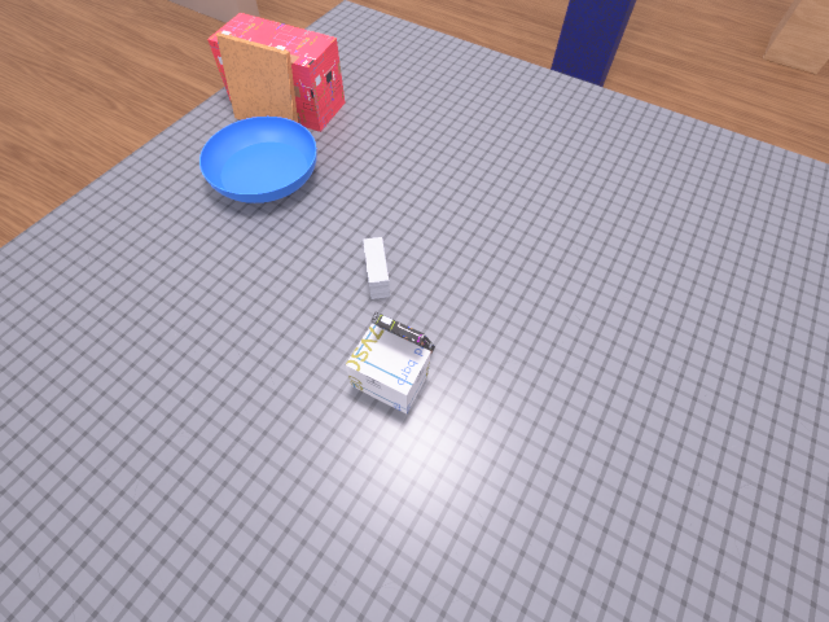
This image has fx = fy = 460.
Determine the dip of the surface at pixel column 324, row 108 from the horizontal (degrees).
90

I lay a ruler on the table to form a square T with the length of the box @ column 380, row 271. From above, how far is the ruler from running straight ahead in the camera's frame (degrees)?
81

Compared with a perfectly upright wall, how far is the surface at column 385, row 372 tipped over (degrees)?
90

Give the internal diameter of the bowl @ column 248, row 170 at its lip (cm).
12.1

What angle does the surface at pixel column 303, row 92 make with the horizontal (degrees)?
90

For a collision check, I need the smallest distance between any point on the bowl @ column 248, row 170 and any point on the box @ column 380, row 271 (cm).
10.4

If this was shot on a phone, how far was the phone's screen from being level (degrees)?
31

